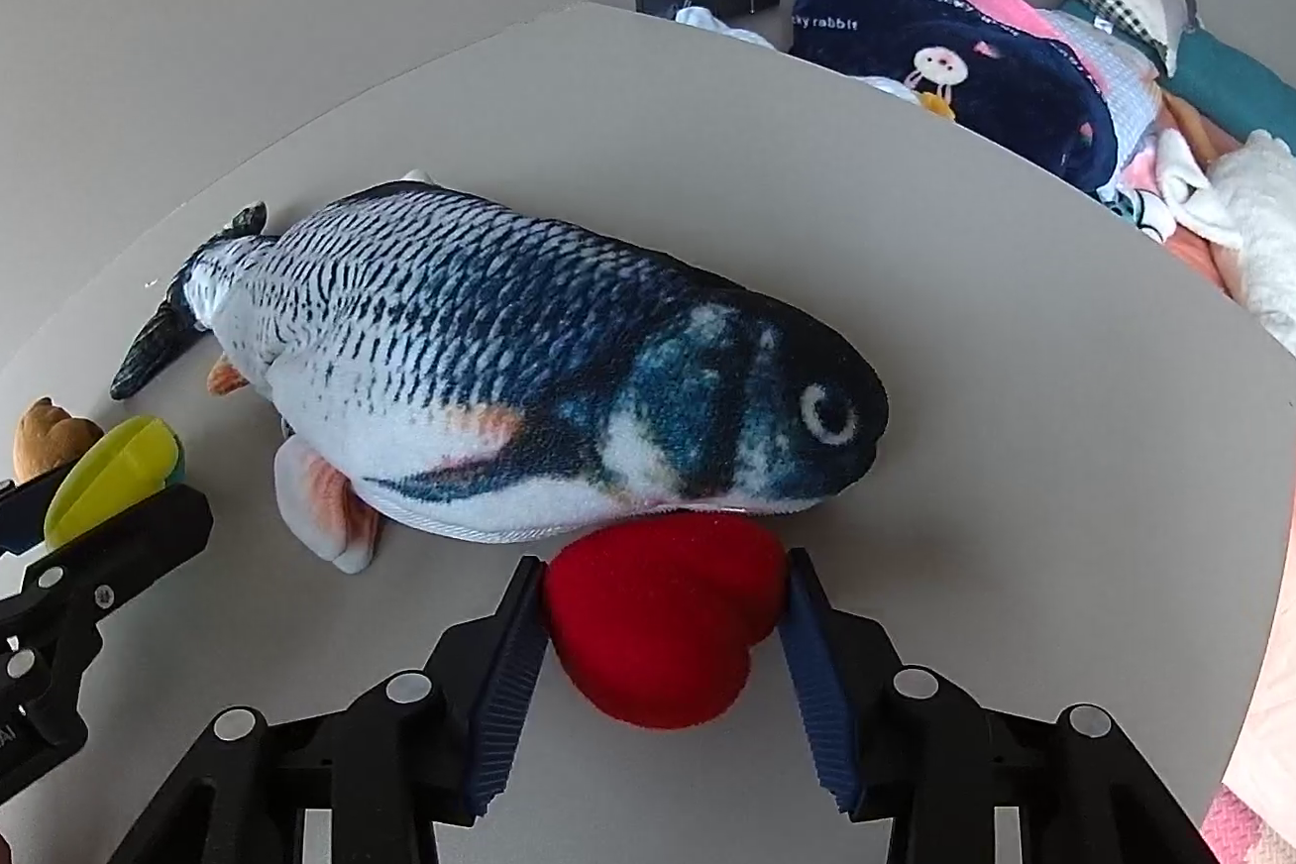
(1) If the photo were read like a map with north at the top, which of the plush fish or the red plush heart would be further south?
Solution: the red plush heart
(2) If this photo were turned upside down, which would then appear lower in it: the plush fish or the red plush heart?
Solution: the plush fish
